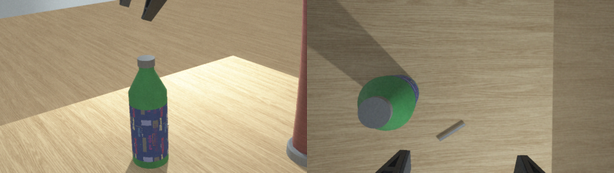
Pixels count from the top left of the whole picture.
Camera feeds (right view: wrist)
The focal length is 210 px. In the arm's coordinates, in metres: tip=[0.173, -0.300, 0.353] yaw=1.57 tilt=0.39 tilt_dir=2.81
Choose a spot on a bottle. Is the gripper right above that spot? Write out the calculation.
Bottle: pixel (381, 107)
Spot straight below the gripper: (441, 106)
Error right in the picture ≈ -0.070 m
Error up in the picture ≈ 0.028 m
Picture right, in the arm's axes = (cos(yaw), sin(yaw)) = (cos(1.57), sin(1.57)) = (0.001, 1.000)
Picture up, in the arm's axes = (-sin(yaw), cos(yaw)) = (-1.000, 0.001)
Move = error right × picture right + error up × picture up = -0.070 × (0.001, 1.000) + 0.028 × (-1.000, 0.001) = (-0.028, -0.070) m
Goal = tip + move = (0.173, -0.300) + (-0.028, -0.070) = (0.145, -0.370) m
Length of the move = √((-0.028)² + (-0.070)²) = 0.075 m
Lined up (within 0.02 m)? 0.075 ≥ 0.02, so no
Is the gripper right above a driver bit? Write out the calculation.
Driver bit: pixel (451, 131)
Spot straight below the gripper: (441, 106)
Error right in the picture ≈ 0.024 m
Error up in the picture ≈ -0.049 m
Picture right, in the arm's axes = (cos(yaw), sin(yaw)) = (cos(1.57), sin(1.57)) = (0.001, 1.000)
Picture up, in the arm's axes = (-sin(yaw), cos(yaw)) = (-1.000, 0.001)
Move = error right × picture right + error up × picture up = 0.024 × (0.001, 1.000) + (-0.049) × (-1.000, 0.001) = (0.049, 0.024) m
Goal = tip + move = (0.173, -0.300) + (0.049, 0.024) = (0.222, -0.276) m
Length of the move = √(0.049² + 0.024²) = 0.055 m
Lined up (within 0.02 m)? 0.055 ≥ 0.02, so no
